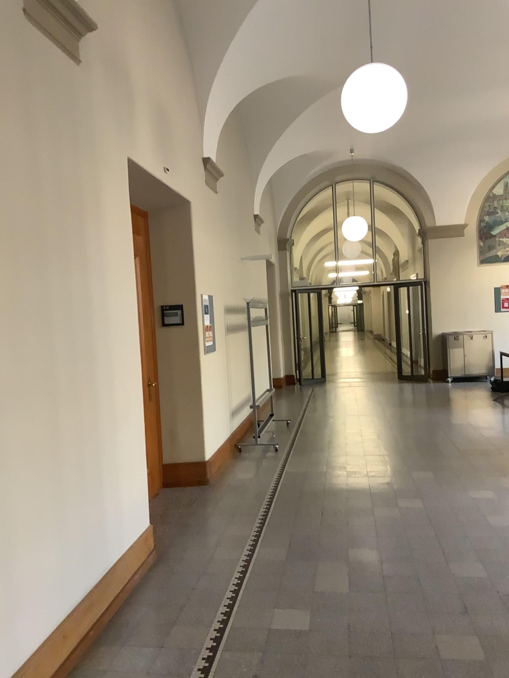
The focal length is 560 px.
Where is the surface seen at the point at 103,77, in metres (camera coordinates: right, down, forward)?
(-0.91, -1.54, 3.41)

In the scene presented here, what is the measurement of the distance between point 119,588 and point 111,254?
191 centimetres

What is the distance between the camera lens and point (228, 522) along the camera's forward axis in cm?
433

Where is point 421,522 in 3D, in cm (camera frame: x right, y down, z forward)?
(121, 138, 408)

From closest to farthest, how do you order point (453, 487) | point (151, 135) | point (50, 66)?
point (50, 66) → point (151, 135) → point (453, 487)

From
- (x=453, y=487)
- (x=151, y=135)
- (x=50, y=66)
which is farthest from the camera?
(x=453, y=487)

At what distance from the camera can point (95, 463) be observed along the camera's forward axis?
3.03m

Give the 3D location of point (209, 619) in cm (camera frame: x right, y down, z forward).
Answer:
(-23, 150, 293)

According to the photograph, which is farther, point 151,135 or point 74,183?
point 151,135

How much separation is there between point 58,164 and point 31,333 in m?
0.89

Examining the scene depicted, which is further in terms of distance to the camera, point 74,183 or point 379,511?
point 379,511

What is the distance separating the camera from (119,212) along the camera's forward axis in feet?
11.6

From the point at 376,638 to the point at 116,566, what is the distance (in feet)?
4.77

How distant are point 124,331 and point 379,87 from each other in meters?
2.52

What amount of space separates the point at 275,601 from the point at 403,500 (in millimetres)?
1796

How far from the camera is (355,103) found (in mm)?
4152

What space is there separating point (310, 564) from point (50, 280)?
231cm

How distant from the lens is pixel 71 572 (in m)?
2.71

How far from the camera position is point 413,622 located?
9.26 feet

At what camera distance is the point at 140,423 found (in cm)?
381

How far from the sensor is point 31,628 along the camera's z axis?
2.39 m

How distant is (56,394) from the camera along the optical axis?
2.63m
